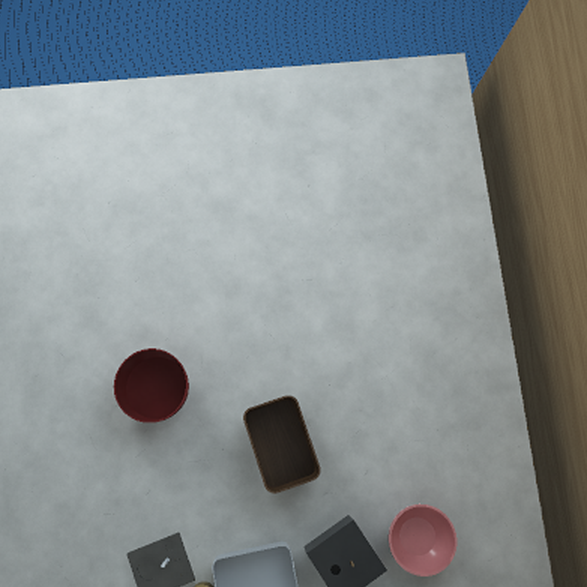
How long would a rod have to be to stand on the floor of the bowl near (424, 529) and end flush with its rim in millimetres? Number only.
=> 39
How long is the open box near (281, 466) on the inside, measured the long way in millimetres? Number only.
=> 135
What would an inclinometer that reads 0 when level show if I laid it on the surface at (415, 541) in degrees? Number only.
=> 0
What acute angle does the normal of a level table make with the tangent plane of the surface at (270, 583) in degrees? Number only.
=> 90
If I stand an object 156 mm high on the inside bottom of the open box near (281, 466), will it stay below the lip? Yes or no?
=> No.
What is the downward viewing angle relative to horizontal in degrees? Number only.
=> 78
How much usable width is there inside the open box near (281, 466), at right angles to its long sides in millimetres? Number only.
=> 88
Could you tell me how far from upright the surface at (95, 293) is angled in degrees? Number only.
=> 90
